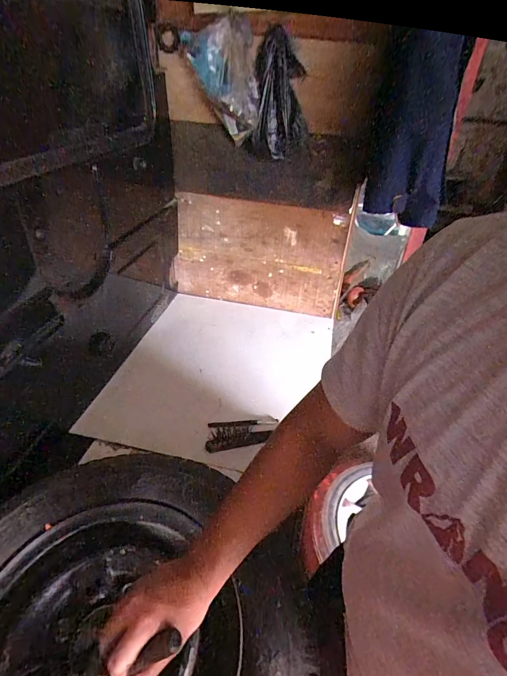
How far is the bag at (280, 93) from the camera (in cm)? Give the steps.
Edge pixels: (279, 24), (279, 159)
True size ≈ 34.0 cm
Size in the image = 159 - 24 = 135 px
Focal length ≈ 360 px
Depth = focal length * true size / size in the image = 360 * 34.0 / 135 = 90.7 cm
